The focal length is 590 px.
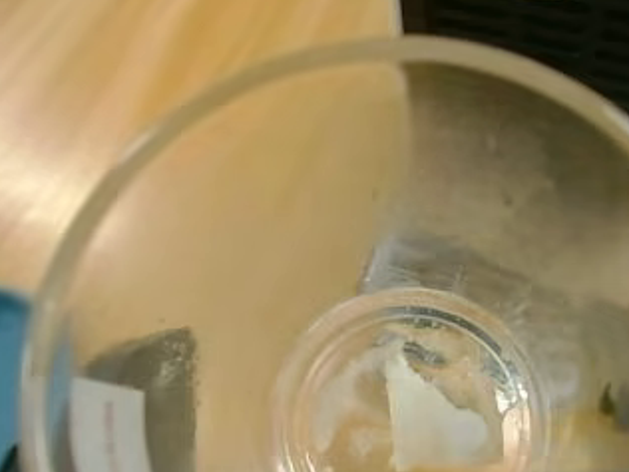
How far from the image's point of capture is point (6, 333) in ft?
0.85

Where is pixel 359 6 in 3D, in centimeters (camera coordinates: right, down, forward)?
(2.4, -11.1, 32.5)

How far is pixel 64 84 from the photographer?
33.7cm

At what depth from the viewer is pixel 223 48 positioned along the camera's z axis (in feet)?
1.08

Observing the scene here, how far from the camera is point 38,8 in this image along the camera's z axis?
0.37 metres

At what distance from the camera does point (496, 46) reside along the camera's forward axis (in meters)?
0.16

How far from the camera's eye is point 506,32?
15.8cm

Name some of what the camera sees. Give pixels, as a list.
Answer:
- glass (393,309)

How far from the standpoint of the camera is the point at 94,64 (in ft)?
1.12

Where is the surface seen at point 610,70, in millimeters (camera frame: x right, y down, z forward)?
(74, -41, 152)

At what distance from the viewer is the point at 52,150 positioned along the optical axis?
1.031 feet
